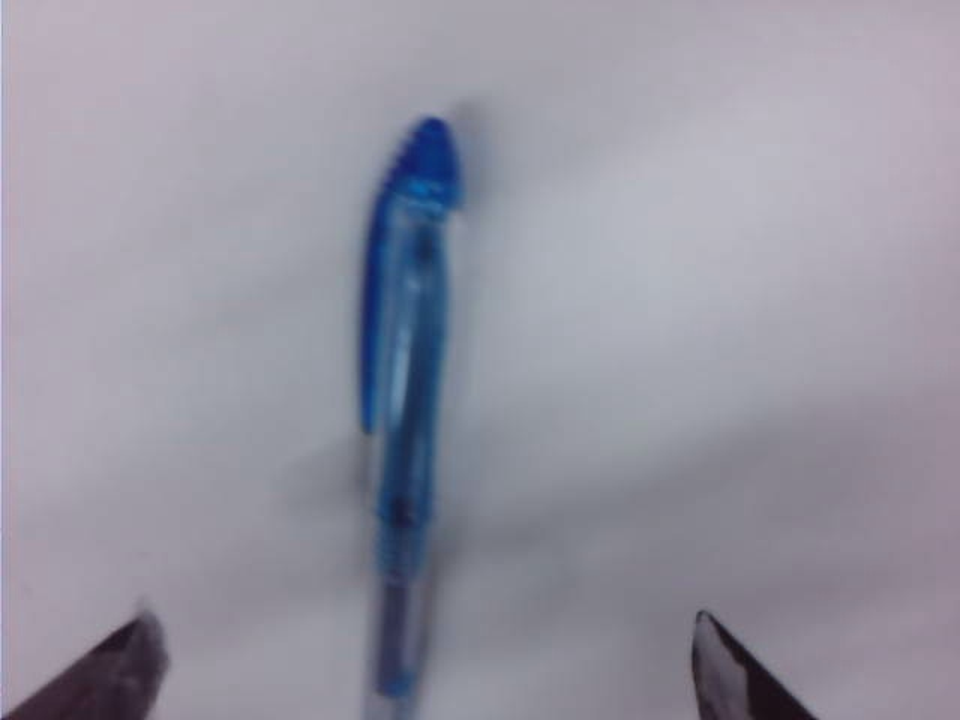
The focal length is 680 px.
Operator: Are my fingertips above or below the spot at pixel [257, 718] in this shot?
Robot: above
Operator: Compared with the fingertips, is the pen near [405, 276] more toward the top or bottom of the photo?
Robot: top
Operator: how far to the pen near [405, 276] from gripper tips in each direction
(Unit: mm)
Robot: left 6 mm; up 34 mm; forward 42 mm
